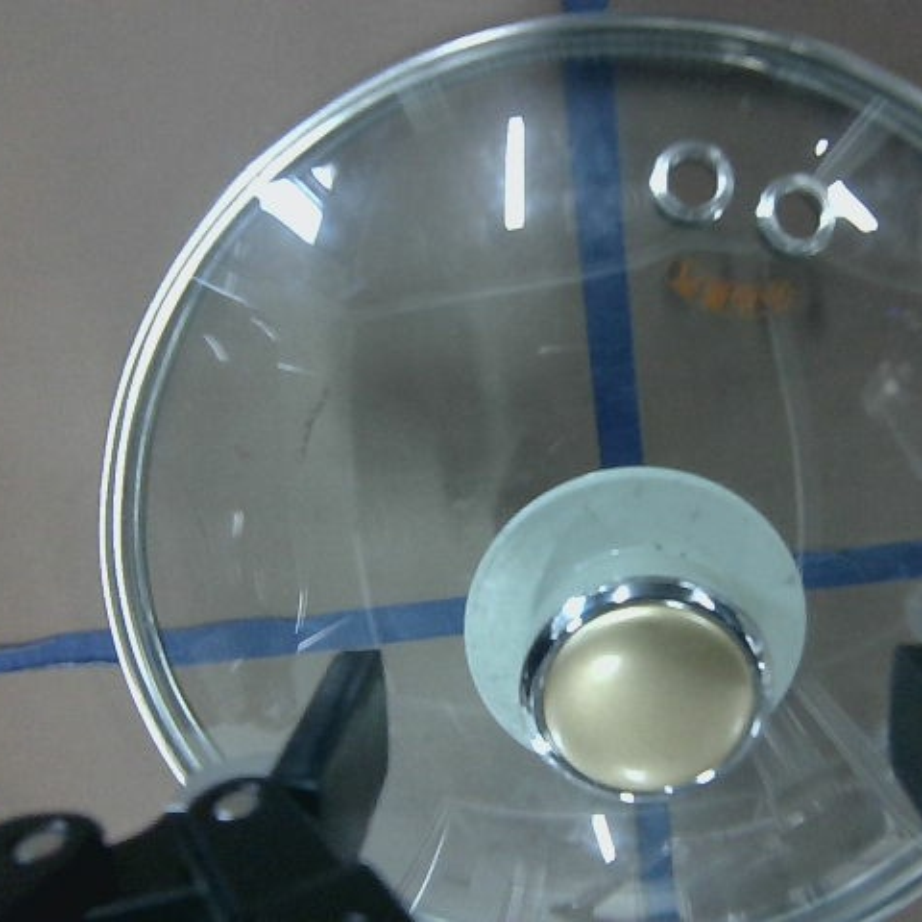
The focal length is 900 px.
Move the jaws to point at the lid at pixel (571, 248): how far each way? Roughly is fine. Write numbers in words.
left one inch and up three inches

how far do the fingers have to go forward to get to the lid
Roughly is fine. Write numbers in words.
two inches

